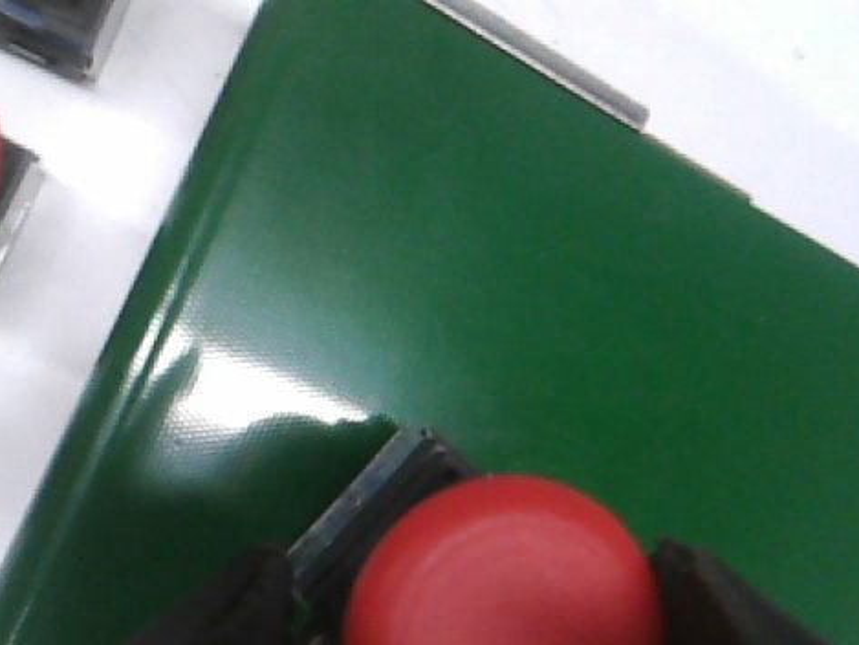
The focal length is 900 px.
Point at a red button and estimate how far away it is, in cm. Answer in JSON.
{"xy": [506, 618], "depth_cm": 10.7}
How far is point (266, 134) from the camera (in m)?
0.17
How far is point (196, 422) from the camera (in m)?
0.16
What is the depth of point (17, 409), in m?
0.21
